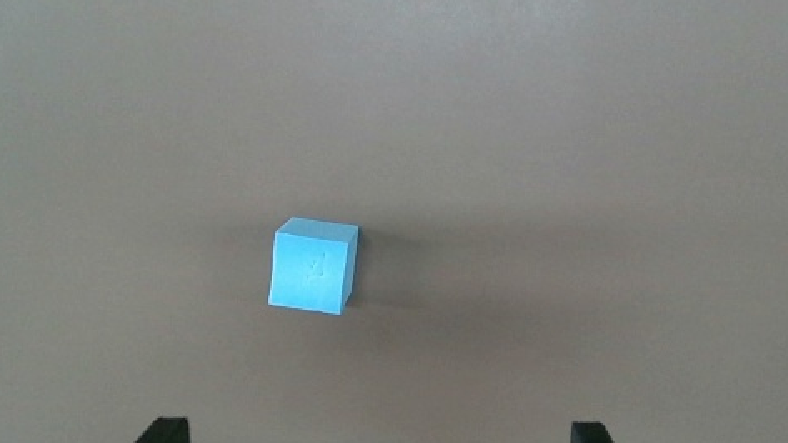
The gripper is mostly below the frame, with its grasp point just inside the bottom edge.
To line the gripper up with the blue block, it needs to move 0.078 meters to the left.
